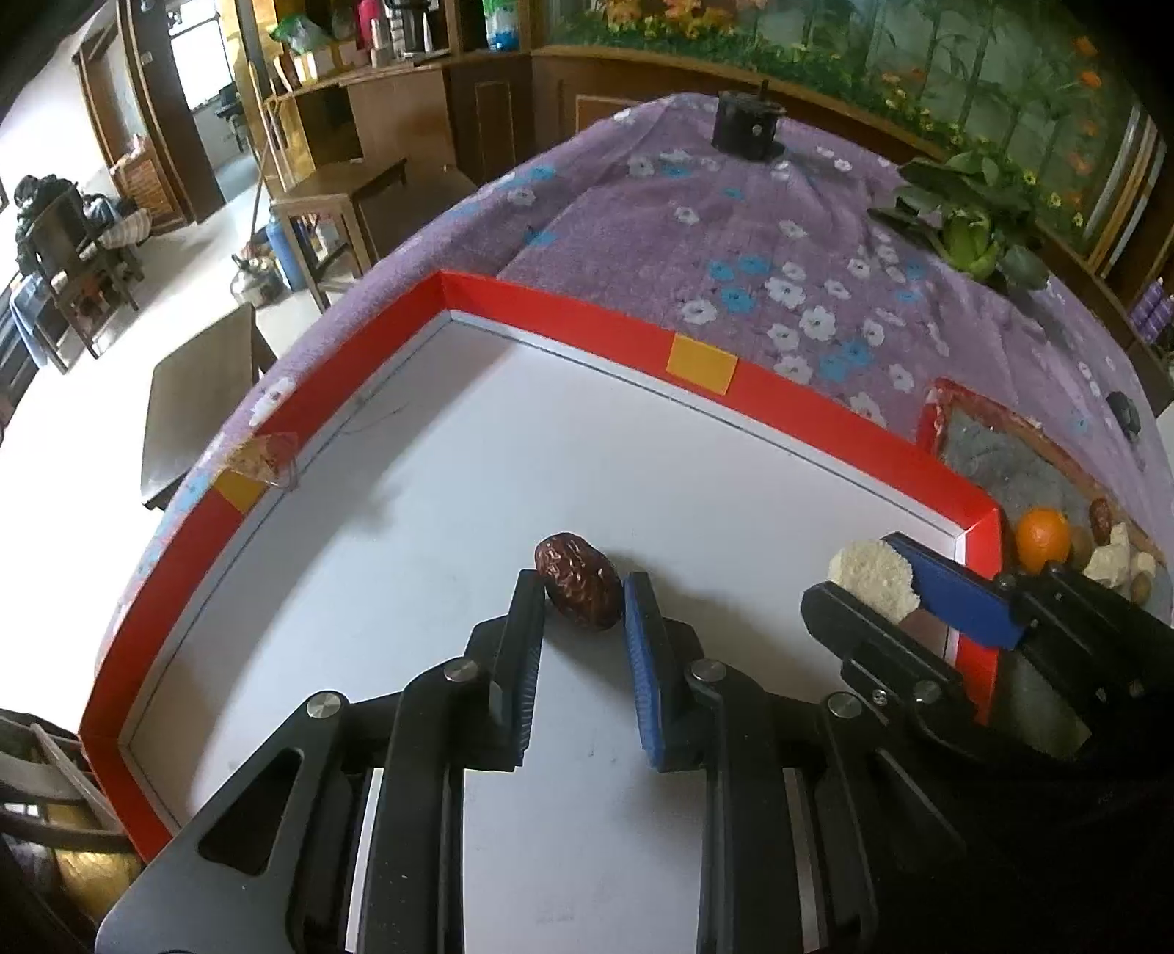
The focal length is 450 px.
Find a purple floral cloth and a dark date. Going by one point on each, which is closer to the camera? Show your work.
Purple floral cloth: pixel (768, 263), depth ≈ 23.5 cm
Dark date: pixel (580, 577), depth ≈ 11.8 cm
Compare the depths: 11.8 < 23.5
Closer: dark date
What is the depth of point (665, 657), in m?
0.083
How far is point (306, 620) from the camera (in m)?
0.124
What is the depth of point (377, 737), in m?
0.065
